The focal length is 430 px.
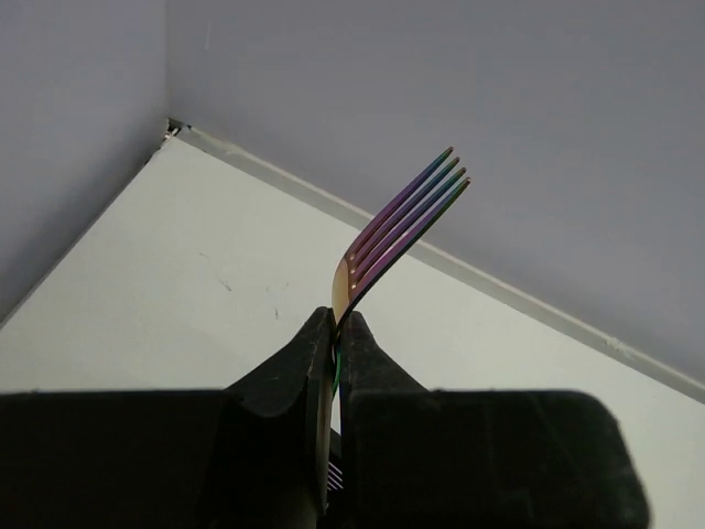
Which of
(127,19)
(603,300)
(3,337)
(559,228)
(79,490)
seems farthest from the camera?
(603,300)

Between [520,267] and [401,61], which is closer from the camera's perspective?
[401,61]

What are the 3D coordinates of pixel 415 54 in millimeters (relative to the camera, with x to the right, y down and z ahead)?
(51, -184, 364)

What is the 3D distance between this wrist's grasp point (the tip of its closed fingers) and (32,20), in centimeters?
27.9

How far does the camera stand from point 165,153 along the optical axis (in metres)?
0.451

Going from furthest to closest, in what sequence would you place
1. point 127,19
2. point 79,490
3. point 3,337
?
1. point 127,19
2. point 3,337
3. point 79,490

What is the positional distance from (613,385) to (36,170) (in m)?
0.627

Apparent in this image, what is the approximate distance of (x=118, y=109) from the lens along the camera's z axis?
0.393 m

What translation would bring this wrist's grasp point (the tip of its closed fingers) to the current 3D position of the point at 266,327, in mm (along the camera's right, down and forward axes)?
(-77, 36, 247)

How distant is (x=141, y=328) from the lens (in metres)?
0.357

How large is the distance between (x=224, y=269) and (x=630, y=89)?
37.6 centimetres

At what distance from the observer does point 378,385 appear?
0.081 m

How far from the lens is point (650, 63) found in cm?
31.5

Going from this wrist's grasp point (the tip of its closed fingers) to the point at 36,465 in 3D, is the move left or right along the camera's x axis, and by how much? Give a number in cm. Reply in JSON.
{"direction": "left", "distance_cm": 1.7}

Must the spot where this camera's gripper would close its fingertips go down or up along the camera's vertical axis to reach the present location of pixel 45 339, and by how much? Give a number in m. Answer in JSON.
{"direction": "down", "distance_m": 0.037}

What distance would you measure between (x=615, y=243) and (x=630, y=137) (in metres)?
0.133

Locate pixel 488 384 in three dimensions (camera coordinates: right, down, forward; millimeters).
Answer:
(141, 120, 455)

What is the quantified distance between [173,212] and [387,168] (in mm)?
226

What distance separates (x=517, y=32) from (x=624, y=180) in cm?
17.3

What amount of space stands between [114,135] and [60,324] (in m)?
0.183

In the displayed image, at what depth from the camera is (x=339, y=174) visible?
0.502 meters

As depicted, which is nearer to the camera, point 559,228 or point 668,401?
point 559,228

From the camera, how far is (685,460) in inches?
19.65

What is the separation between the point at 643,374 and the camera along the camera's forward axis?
1.825ft

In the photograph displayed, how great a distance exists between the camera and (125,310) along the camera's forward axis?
0.359 metres

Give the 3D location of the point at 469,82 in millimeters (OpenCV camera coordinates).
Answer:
(99, -163, 370)

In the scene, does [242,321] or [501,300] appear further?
[501,300]
